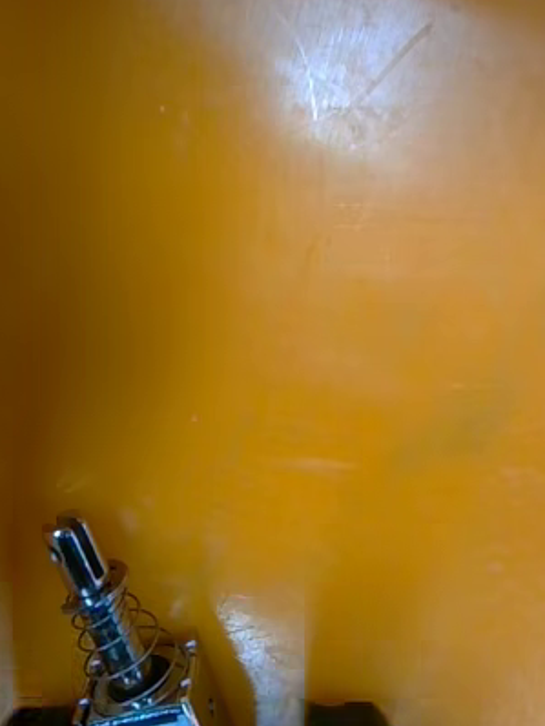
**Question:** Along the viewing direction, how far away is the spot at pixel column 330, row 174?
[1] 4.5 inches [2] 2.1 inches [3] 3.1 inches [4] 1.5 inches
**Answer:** 3

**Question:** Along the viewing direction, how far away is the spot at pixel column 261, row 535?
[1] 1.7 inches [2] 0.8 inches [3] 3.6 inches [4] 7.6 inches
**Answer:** 3

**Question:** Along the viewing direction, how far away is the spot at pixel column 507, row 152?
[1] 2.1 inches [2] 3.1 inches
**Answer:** 2

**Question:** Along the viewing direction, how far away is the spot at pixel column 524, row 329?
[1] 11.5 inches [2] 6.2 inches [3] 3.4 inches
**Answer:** 3

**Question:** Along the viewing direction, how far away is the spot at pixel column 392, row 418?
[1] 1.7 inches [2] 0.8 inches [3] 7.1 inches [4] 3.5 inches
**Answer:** 4

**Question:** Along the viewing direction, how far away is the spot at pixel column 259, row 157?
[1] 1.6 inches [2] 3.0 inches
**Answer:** 2

